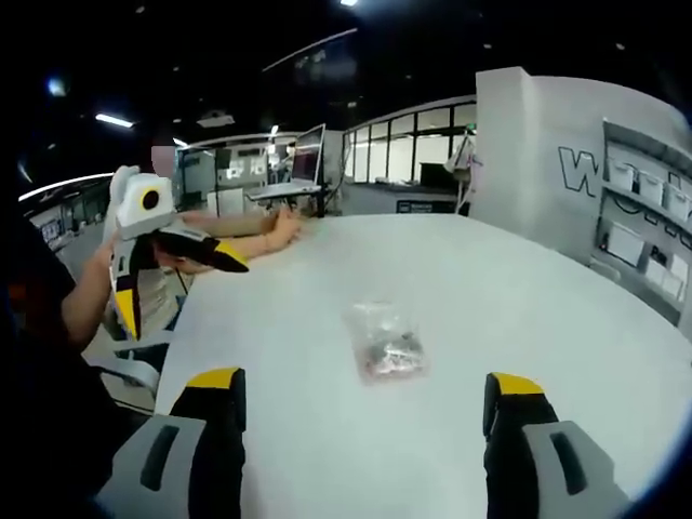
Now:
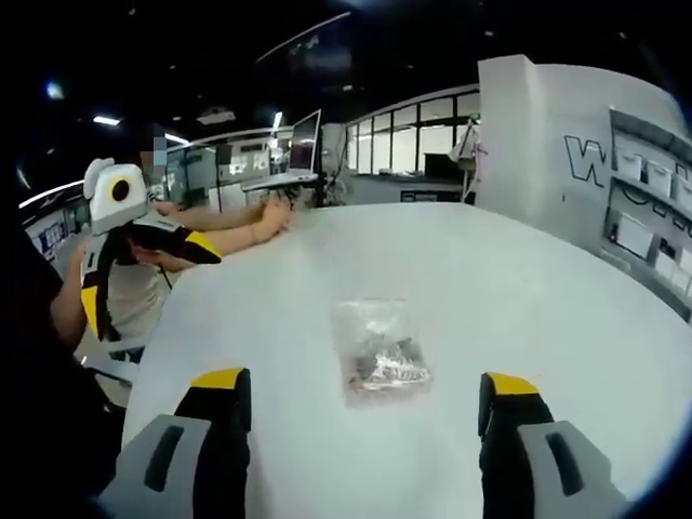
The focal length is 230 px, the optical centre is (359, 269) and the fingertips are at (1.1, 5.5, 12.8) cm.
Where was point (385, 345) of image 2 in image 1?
[391, 339]
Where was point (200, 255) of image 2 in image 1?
[228, 264]
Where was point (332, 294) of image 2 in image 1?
[339, 299]
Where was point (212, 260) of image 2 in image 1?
[239, 269]
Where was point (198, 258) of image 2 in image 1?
[226, 267]
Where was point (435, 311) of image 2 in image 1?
[431, 313]
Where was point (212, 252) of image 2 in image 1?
[240, 262]
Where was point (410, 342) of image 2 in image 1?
[412, 335]
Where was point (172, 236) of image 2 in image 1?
[199, 245]
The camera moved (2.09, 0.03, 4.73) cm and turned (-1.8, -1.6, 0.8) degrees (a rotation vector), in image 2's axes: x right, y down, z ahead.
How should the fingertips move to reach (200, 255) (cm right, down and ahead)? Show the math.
In image 1: (228, 264)
Lens distortion: too large to triangulate
Estimated depth ≈ 21.8 cm
Right of the camera ≈ -18.3 cm
Down from the camera ≈ -1.6 cm
Offset = (right, down, depth) - fingertips = (-18.3, -1.6, 21.8) - (1.1, 5.5, 12.8) = (-19.4, -7.1, 9.0) cm
Is that point where the fingertips would close? no
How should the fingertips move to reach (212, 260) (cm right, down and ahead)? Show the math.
In image 1: (239, 269)
Lens distortion: too large to triangulate
Estimated depth ≈ 22.6 cm
Right of the camera ≈ -17.0 cm
Down from the camera ≈ -1.1 cm
Offset = (right, down, depth) - fingertips = (-17.0, -1.1, 22.6) - (1.1, 5.5, 12.8) = (-18.1, -6.6, 9.8) cm
Is that point where the fingertips would close? no
